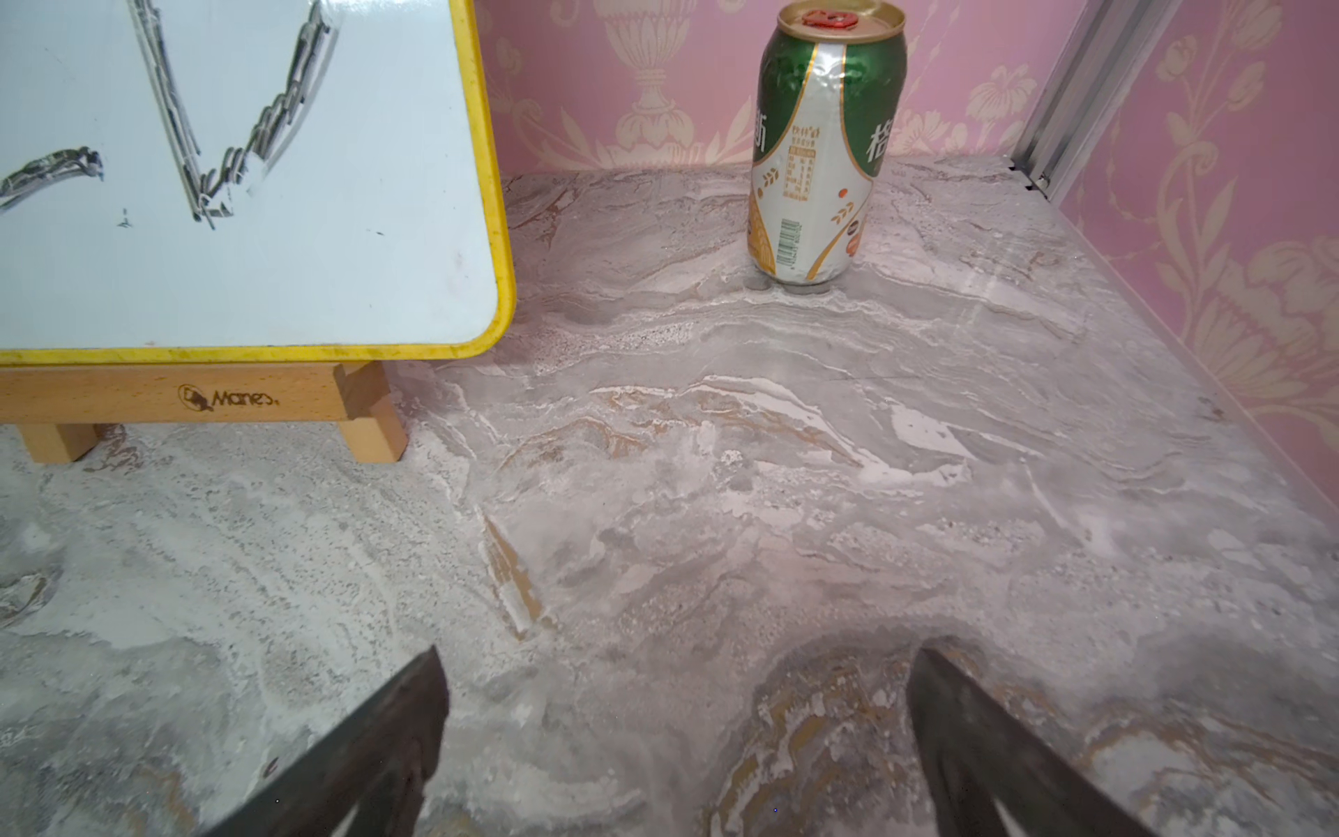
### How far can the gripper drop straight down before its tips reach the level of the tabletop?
0.071 m

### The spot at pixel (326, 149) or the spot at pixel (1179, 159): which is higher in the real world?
The spot at pixel (326, 149)

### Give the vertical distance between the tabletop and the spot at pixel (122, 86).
0.127 m

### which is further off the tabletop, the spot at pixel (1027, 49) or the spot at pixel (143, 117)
The spot at pixel (143, 117)

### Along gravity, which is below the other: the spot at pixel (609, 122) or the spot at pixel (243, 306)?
The spot at pixel (609, 122)

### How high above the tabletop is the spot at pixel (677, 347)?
0.000 m

